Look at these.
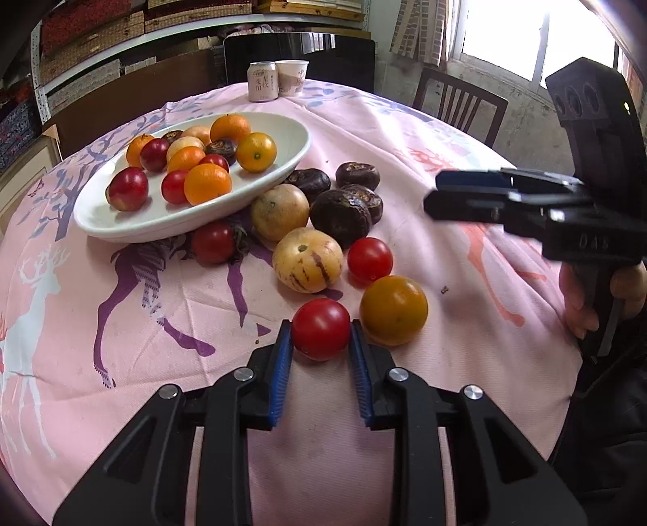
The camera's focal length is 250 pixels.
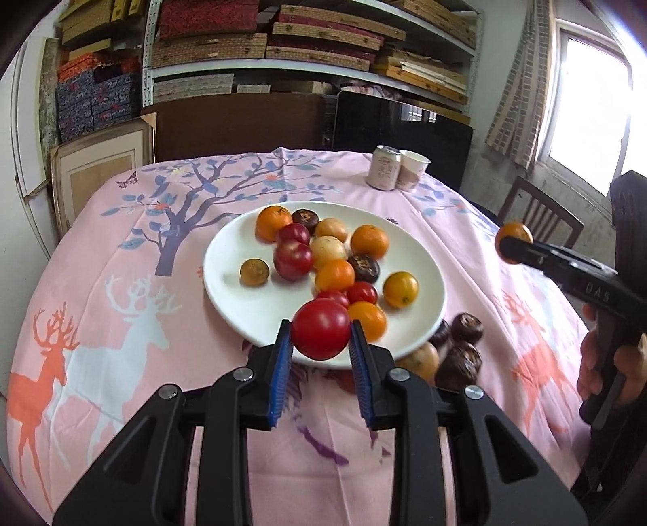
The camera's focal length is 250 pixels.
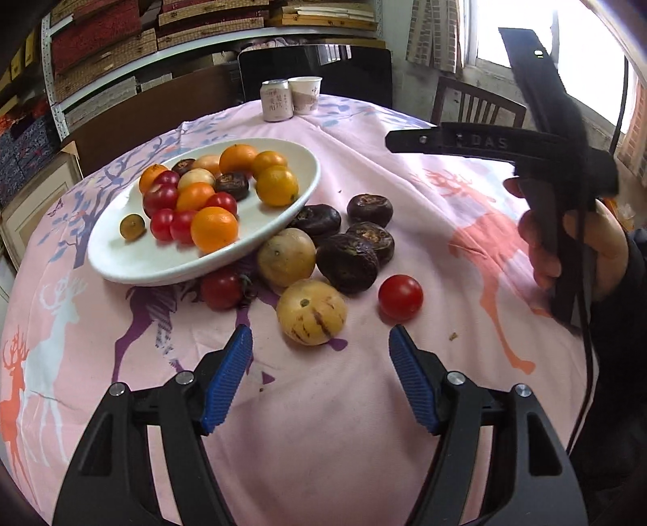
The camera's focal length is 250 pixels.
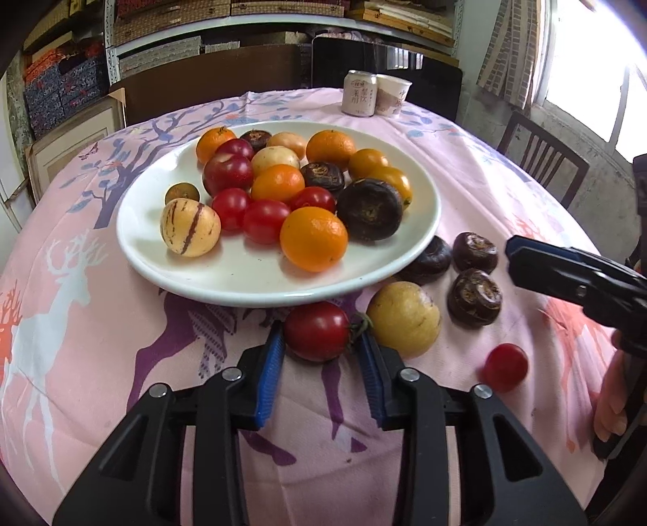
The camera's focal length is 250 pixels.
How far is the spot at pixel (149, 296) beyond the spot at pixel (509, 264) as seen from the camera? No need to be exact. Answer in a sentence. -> Depth-wise, the spot at pixel (149, 296) exceeds the spot at pixel (509, 264) by 5 cm.
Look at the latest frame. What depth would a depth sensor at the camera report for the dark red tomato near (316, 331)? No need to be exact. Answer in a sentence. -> The distance between the lens and the dark red tomato near (316, 331) is 11 cm.
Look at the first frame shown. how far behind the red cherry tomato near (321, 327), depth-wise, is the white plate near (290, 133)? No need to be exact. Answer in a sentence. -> The depth of the white plate near (290, 133) minus the depth of the red cherry tomato near (321, 327) comes out to 13 cm.
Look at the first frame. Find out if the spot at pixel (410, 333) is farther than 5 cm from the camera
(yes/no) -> Yes.
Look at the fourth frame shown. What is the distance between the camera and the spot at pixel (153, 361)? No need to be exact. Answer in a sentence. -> The spot at pixel (153, 361) has a depth from the camera of 11 cm.
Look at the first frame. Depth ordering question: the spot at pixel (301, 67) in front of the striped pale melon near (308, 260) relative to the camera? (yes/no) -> No.
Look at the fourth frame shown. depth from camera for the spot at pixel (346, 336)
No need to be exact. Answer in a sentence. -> The spot at pixel (346, 336) lies at roughly 11 cm from the camera.
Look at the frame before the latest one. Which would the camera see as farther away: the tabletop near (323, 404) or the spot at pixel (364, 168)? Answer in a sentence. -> Between the spot at pixel (364, 168) and the tabletop near (323, 404), the one that lies farther from the camera is the spot at pixel (364, 168).
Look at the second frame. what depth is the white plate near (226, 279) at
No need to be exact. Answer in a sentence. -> The range from the camera to the white plate near (226, 279) is 24 cm.
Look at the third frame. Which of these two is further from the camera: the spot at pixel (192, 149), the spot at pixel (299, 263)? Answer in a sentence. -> When the spot at pixel (192, 149) and the spot at pixel (299, 263) are compared by camera distance, the farther is the spot at pixel (192, 149).
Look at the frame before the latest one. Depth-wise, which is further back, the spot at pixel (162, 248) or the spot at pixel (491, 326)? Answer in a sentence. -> Comparing how far the spot at pixel (162, 248) and the spot at pixel (491, 326) are from the camera, the farther is the spot at pixel (162, 248).
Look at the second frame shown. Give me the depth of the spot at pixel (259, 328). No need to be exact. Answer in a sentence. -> The z-distance from the camera to the spot at pixel (259, 328) is 20 cm.
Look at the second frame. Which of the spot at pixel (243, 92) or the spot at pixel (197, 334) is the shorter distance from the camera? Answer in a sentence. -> Of the spot at pixel (197, 334) and the spot at pixel (243, 92), the one nearer the lens is the spot at pixel (197, 334).
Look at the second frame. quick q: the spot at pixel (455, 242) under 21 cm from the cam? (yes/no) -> No.
